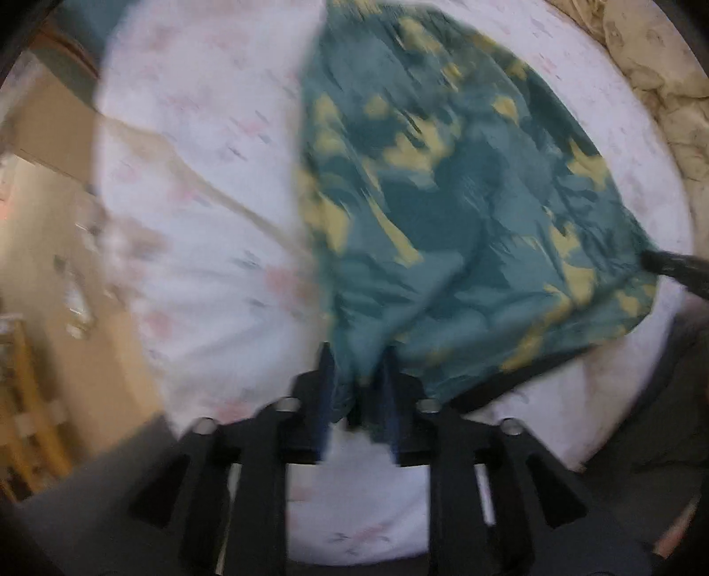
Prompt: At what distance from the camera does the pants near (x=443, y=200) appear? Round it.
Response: 6 in.

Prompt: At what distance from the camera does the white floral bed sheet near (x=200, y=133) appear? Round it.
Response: 7 in.

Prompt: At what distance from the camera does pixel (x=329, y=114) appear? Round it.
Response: 6 in.

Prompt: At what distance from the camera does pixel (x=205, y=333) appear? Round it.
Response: 7 in.

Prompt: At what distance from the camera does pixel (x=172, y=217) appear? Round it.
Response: 7 in.

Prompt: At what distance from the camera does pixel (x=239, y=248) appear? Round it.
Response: 7 in.

